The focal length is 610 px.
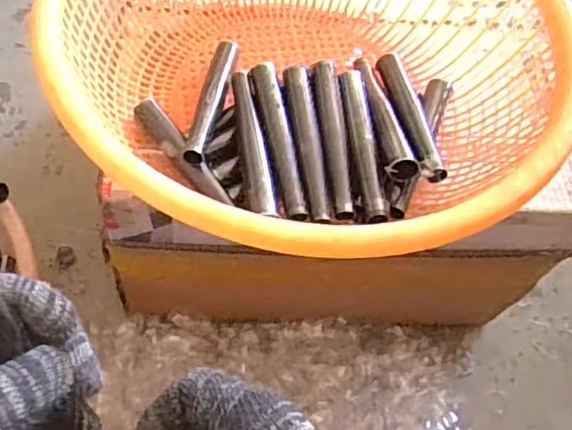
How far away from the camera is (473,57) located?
0.558 m

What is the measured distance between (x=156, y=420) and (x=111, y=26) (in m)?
0.367

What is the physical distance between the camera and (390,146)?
49.9cm

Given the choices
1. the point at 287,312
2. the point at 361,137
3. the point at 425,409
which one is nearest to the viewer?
the point at 361,137

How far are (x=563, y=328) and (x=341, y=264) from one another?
0.307 metres

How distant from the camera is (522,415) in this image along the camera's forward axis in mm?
761

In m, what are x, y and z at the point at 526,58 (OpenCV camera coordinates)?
(0.196, -0.128, 0.507)

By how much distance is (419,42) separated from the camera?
23.63 inches

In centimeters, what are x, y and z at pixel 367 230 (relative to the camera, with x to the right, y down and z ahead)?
(4.6, 0.8, 35.5)

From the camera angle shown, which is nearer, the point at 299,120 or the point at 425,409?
the point at 299,120

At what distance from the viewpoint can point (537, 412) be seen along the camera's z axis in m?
0.766

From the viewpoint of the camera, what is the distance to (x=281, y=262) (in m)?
0.749

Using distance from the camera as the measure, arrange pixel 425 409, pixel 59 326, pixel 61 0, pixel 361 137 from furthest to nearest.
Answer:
pixel 425 409, pixel 361 137, pixel 61 0, pixel 59 326

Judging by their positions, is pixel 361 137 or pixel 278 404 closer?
pixel 278 404

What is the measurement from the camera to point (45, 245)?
0.771 metres

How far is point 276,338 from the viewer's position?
2.334 feet

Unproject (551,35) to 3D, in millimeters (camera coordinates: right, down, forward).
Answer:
(205, -140, 483)

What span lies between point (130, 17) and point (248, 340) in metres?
0.380

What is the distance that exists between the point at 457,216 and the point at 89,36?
0.322m

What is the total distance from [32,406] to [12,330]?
0.029 m

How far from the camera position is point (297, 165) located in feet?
1.575

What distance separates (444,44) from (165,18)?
27.2 cm

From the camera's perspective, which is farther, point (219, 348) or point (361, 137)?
point (219, 348)
